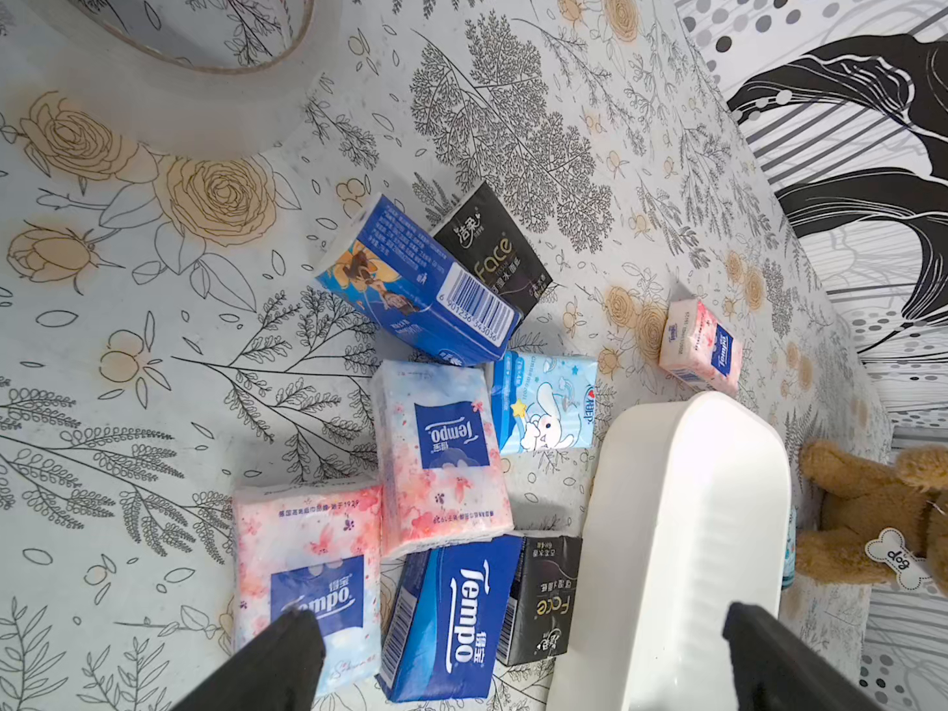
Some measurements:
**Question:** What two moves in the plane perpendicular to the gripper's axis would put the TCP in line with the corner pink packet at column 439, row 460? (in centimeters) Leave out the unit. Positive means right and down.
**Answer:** [-3.1, 2.3]

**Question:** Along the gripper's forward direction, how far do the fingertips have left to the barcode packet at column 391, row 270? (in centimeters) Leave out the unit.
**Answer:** 10.1

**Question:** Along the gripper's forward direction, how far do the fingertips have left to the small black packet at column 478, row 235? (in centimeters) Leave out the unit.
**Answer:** 16.1

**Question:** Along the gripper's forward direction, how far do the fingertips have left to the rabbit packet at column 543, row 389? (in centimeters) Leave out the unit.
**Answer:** 14.5

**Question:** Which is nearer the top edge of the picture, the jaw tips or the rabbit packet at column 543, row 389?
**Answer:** the rabbit packet at column 543, row 389

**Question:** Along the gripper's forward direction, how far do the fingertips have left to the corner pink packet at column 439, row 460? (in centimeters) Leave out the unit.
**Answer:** 8.6

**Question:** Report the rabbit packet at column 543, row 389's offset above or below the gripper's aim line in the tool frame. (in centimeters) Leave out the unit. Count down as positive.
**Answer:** 2.4

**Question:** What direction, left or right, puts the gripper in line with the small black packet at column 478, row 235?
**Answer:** left

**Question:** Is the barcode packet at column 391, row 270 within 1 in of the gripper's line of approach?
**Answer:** no

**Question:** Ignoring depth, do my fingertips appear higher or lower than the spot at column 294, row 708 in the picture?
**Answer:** higher

